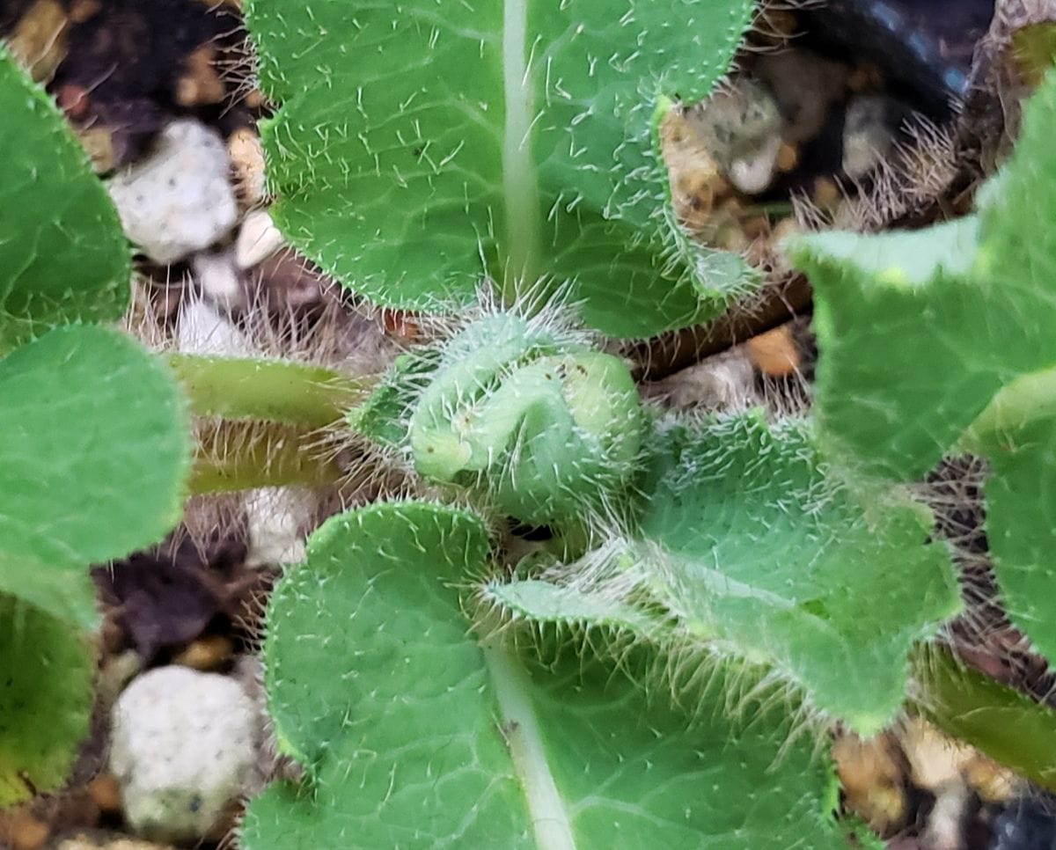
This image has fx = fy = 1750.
Query: I want to know how far the young leaf at (794, 567) is from the camera. Answer in centimeters. Digits only.
Result: 8.7
Query: depth of the hairy stalk at (266, 390)
Answer in centimeters. Digits only.
Result: 10.0
Query: From the camera's point of view, is the surface at (344, 604) or the surface at (762, 81) farther away?
Result: surface at (762, 81)
